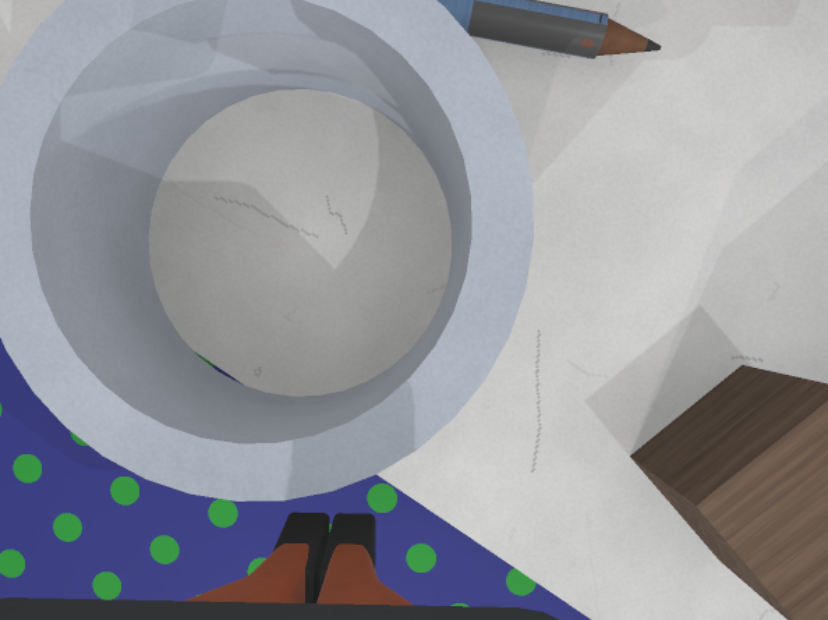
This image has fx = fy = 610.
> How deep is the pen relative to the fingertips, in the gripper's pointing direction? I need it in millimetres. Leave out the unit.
28
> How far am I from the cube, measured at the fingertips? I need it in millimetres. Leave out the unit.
84
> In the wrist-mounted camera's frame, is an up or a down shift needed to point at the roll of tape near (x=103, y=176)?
up
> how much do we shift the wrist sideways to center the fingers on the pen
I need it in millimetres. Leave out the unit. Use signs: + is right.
+47
